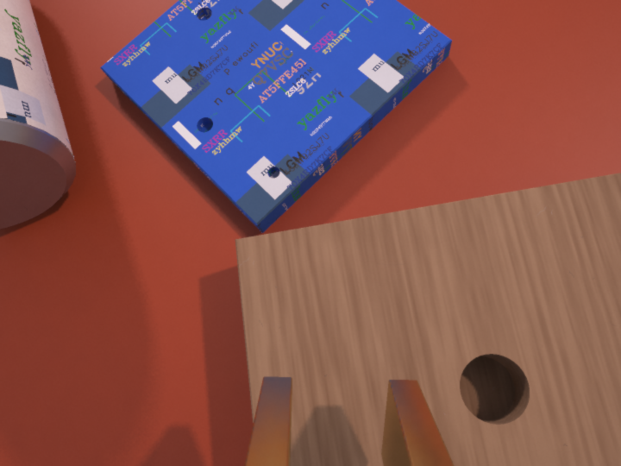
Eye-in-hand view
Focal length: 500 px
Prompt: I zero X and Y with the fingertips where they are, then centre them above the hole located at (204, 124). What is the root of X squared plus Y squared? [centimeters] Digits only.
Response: 11.3

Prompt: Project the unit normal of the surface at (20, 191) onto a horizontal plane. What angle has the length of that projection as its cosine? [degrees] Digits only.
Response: 0

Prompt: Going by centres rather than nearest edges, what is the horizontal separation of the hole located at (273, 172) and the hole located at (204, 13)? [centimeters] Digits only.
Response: 7.7

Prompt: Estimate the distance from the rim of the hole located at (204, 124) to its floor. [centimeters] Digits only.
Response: 0.5

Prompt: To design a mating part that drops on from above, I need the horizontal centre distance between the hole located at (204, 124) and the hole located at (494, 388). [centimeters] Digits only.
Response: 13.1

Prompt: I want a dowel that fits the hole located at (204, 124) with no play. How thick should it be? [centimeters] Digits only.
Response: 0.6

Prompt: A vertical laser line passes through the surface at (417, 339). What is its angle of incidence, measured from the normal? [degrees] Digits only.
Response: 0

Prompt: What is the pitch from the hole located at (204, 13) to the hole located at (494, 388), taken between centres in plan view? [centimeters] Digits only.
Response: 17.3

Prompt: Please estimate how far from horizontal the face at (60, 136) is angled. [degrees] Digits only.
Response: 85

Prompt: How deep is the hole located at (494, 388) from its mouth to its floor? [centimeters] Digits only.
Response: 1.5

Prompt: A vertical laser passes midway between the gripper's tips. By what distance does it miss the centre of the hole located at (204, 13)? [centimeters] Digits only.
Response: 16.0

